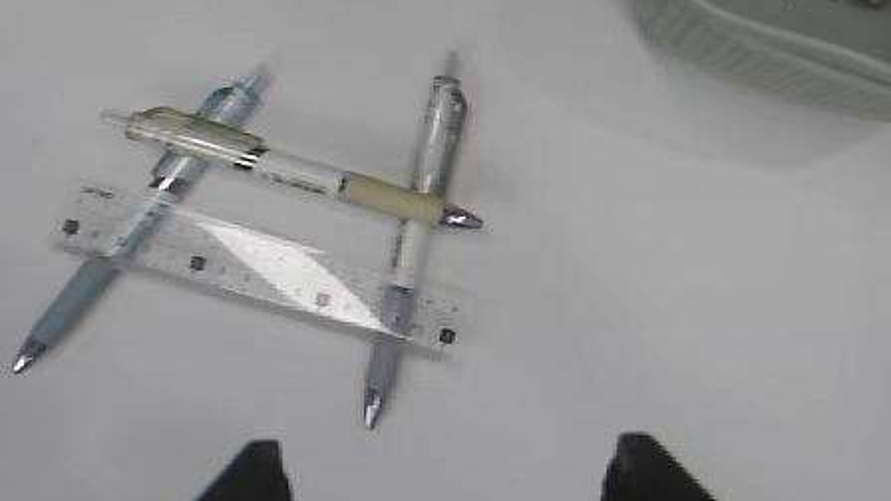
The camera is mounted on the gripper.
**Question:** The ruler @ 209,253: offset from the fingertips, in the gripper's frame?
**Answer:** left: 8.6 cm, down: 8.4 cm, forward: 25.5 cm

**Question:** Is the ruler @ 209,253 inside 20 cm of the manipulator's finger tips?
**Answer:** no

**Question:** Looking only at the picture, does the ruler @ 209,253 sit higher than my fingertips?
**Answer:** yes

